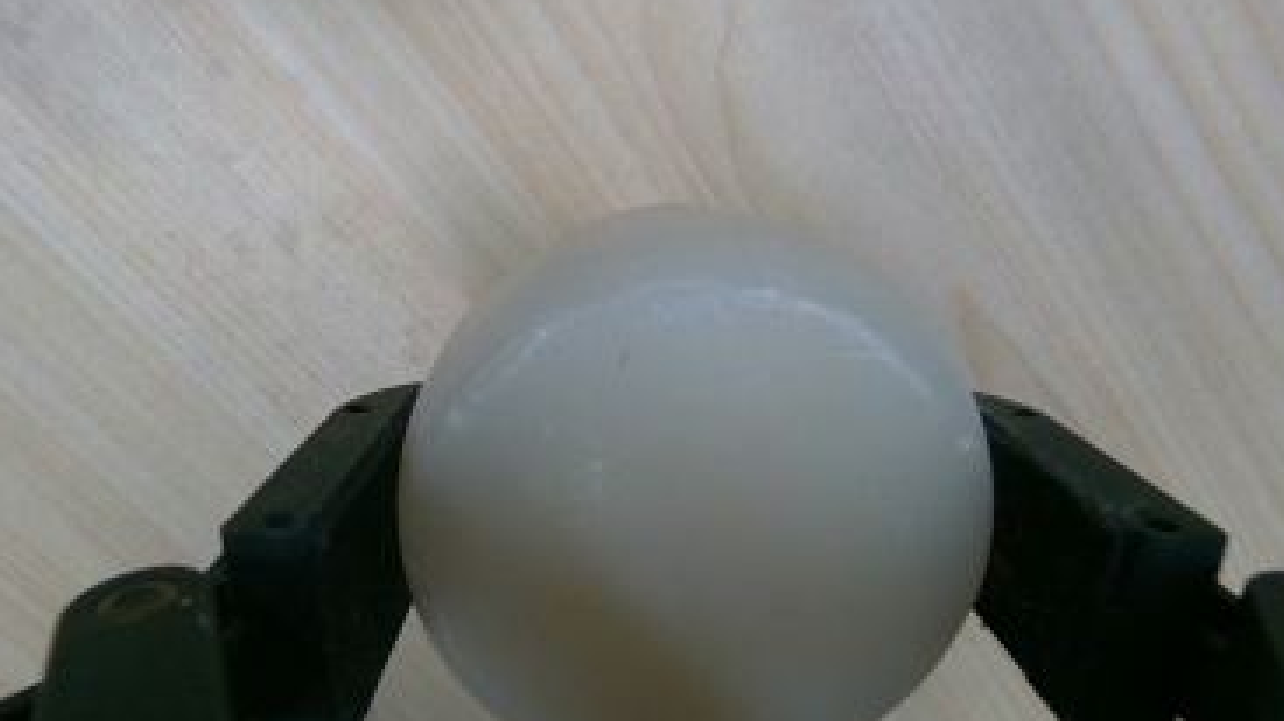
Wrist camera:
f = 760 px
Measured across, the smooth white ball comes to 6.2 cm.
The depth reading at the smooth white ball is 7.5 cm.
